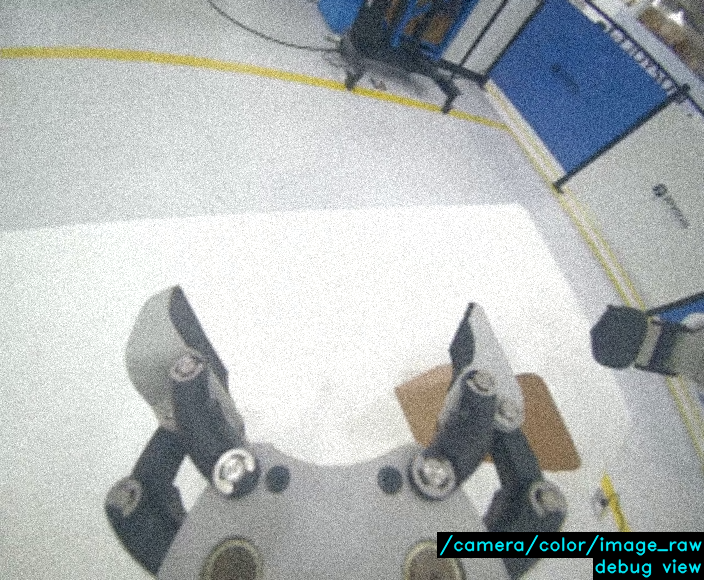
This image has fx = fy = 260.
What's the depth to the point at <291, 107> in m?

Roughly 1.46 m from the viewpoint.

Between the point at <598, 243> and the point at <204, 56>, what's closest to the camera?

The point at <204, 56>.

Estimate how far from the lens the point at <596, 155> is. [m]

Around 2.22 m.

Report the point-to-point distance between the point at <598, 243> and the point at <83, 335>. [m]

Best guess: 3.50 m.

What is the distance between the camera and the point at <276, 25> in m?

It's 1.81 m away.

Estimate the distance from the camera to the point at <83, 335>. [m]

Looks like 0.22 m.

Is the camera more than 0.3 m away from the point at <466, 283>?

Yes.

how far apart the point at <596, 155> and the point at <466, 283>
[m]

I'd say 3.04 m.

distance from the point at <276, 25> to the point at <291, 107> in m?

Around 1.00 m, point to point.

